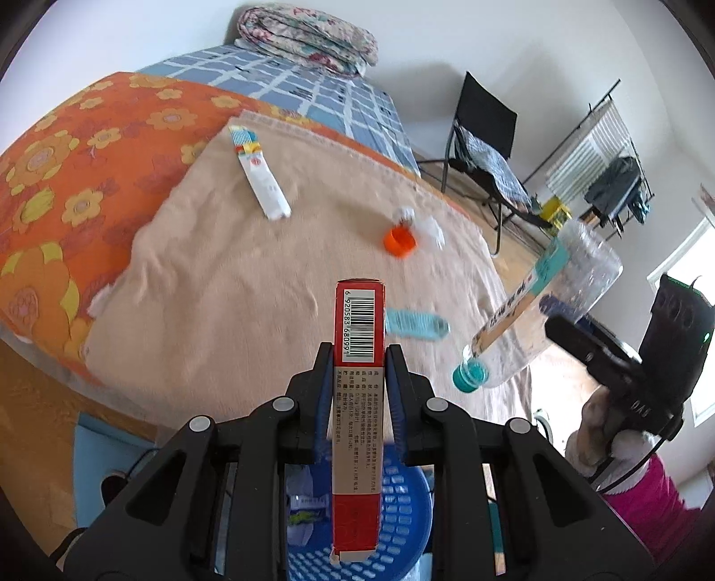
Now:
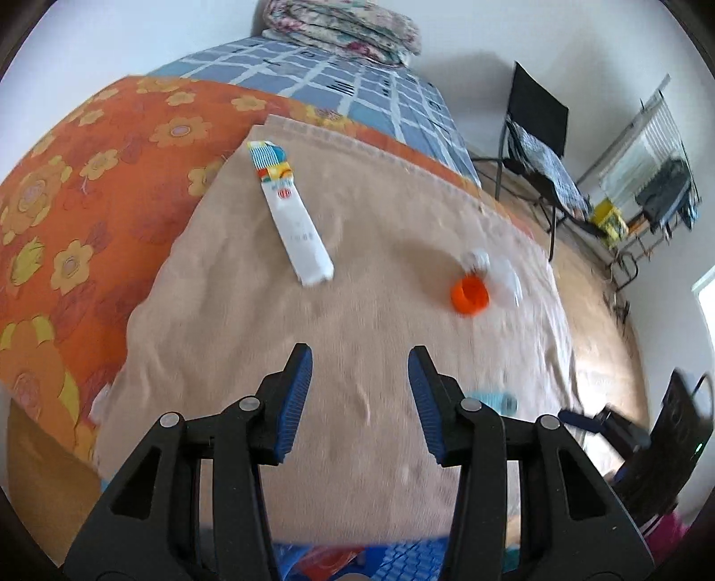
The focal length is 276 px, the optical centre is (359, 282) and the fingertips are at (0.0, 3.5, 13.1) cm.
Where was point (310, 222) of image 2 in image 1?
[274, 181]
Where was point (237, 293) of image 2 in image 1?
[219, 222]
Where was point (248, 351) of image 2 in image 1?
[226, 256]
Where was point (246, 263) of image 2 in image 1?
[227, 204]
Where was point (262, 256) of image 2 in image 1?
[238, 201]
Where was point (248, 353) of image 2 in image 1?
[226, 258]
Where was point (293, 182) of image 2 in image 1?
[262, 155]
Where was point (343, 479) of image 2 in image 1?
[297, 360]
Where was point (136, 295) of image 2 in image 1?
[140, 223]
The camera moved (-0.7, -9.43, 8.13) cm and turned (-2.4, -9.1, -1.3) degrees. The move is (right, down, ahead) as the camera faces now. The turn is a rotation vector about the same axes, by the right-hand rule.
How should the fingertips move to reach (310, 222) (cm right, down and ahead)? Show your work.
Same point in image 1: (274, 181)
Lens distortion: too large to triangulate
Estimated depth ~ 27.4 cm
Right of the camera = (x - centre x) * depth / focal length = (310 - 359) * 27.4 / 276 = -4.9 cm
Down from the camera = (y - centre y) * depth / focal length = (222 - 282) * 27.4 / 276 = -6.0 cm
Offset = (right, down, depth) - fingertips = (-4.9, -6.0, 27.4) - (0.0, 3.5, 13.1) = (-4.9, -9.5, 14.3) cm
Would closing now pinch that exact spot? no
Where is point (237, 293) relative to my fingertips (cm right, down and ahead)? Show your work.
Same point in image 1: (219, 222)
Lens distortion: too large to triangulate
Estimated depth ~ 22.2 cm
Right of the camera ~ -10.6 cm
Down from the camera ~ 1.0 cm
Offset = (right, down, depth) - fingertips = (-10.6, 1.0, 22.2) - (0.0, 3.5, 13.1) = (-10.6, -2.5, 9.1) cm
Would closing now pinch that exact spot? no
